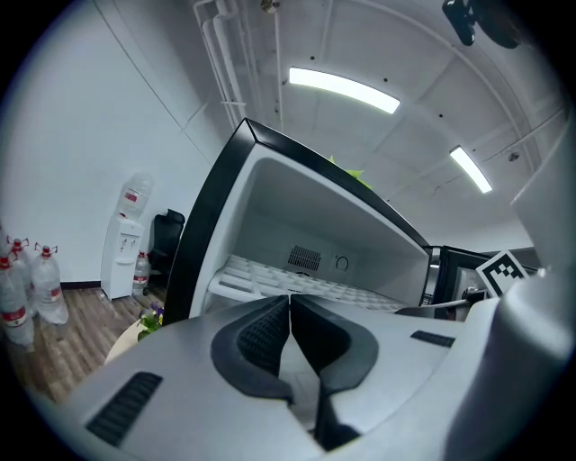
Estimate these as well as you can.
> how far away is the surface at 355,175 from the camera in this shot
0.301m
> How far into the scene is the surface at 188,161, counting from the camera?
1.656m
> Between the surface at 336,254 and the surface at 412,239, how far is it?
0.211m
> Find the distance between the surface at 177,311 and the surface at 294,133.
3.691m
